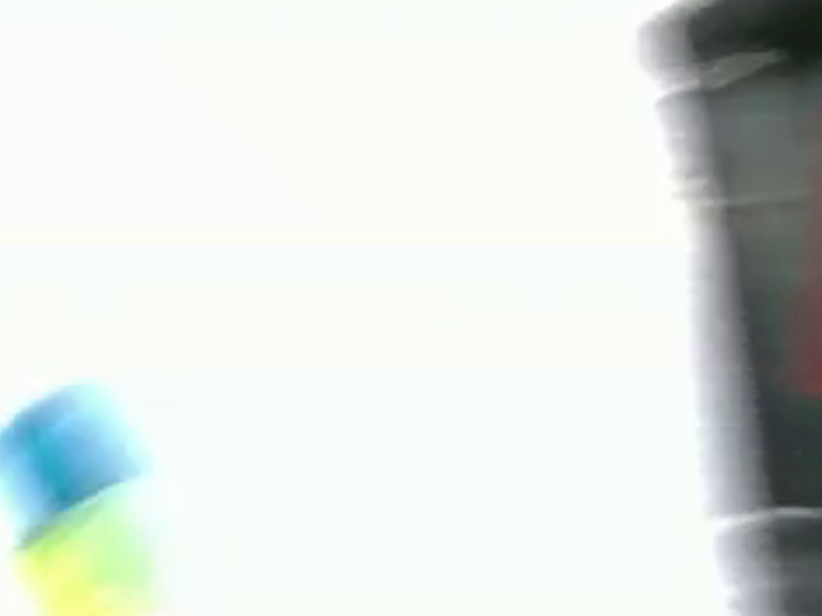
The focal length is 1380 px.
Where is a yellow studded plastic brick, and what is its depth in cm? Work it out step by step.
Pixel: (89, 565)
Endpoints: (40, 599), (146, 546)
Apparent span = √((146 − 40)² + (599 − 546)²) = 119 px
Physical span ≈ 3.0 cm
Depth = focal length × physical span / apparent span = 1380 × 3.0 / 119 = 34.8 cm
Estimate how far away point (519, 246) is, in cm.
32.7
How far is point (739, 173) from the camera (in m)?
0.277
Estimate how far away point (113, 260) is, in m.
0.349
